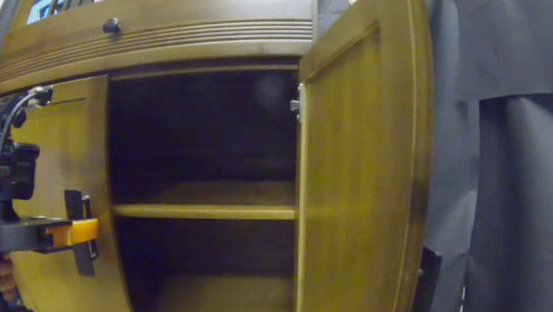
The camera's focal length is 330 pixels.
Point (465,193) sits 97.7 cm from the camera.
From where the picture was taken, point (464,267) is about 95.9 cm away.
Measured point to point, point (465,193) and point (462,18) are 73.7 cm apart.
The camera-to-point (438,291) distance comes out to 99.4 cm.
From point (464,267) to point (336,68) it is 109.0 cm.
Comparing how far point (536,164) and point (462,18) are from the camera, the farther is point (462,18).
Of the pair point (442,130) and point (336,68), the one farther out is point (442,130).
